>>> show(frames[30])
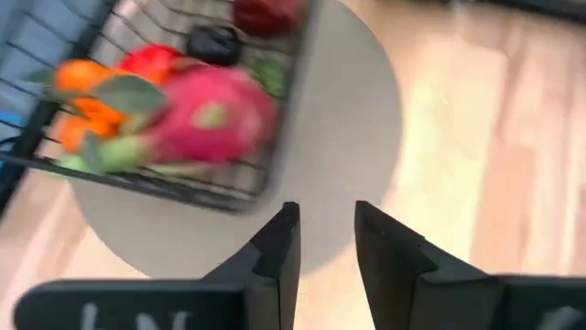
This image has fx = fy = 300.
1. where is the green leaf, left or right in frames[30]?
left
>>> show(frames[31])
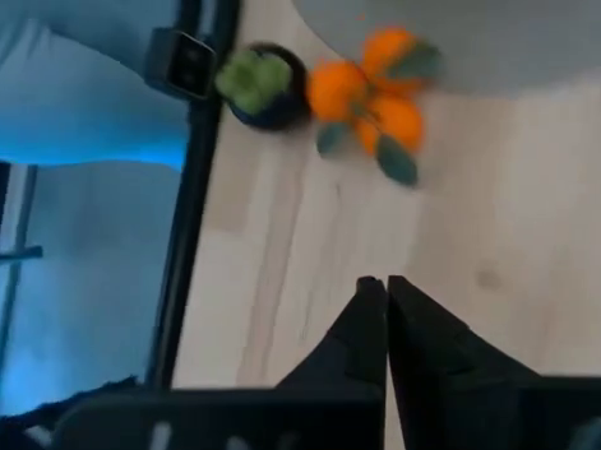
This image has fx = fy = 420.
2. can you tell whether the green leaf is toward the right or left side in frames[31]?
right
